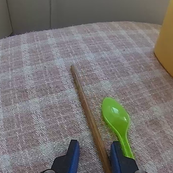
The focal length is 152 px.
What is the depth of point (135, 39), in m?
0.21
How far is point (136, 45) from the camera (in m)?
0.20
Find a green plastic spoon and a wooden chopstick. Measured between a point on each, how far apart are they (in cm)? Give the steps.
Green plastic spoon: at (116, 115), depth ≈ 13.1 cm
Wooden chopstick: at (90, 121), depth ≈ 12.7 cm
Gap in the image plane ≈ 2.3 cm
Depth gap = 13.1 - 12.7 = 0.4 cm
Total distance = √(gap in the image plane² + depth gap²) = √(2.3² + 0.4²) = 2.3 cm
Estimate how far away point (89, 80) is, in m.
0.15
